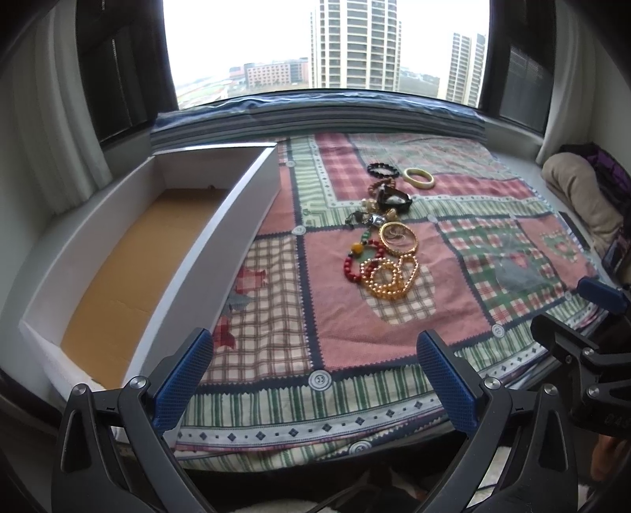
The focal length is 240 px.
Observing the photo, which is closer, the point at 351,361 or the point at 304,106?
the point at 351,361

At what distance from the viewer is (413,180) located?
481mm

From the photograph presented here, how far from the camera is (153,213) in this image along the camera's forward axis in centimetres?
44.3

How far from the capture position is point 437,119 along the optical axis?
2.141ft

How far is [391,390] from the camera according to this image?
0.722 ft

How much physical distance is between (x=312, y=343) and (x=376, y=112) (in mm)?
702

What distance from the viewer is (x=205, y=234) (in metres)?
0.249

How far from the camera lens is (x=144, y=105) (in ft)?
1.957

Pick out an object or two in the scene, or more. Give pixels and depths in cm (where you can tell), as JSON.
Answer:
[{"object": "gold bead strand", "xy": [390, 276]}, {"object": "patchwork quilt", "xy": [275, 327], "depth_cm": 27.6}, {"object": "pale bangle", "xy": [419, 178]}, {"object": "long white box", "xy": [233, 233], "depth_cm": 30.4}, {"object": "black bead bracelet", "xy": [382, 169]}, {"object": "gold bangle", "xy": [398, 237]}]

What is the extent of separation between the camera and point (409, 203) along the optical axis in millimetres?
417

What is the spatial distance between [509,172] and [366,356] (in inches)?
29.71

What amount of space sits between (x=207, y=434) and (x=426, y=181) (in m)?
0.605

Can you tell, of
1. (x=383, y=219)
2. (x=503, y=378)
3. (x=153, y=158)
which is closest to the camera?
(x=503, y=378)

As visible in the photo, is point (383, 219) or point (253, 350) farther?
point (383, 219)

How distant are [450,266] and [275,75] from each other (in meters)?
0.798

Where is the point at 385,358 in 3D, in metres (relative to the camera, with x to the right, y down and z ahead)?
(0.079, 0.107, 0.246)

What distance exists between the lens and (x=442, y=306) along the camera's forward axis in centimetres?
29.0

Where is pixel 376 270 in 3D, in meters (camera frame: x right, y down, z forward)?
(0.087, 0.012, 0.330)
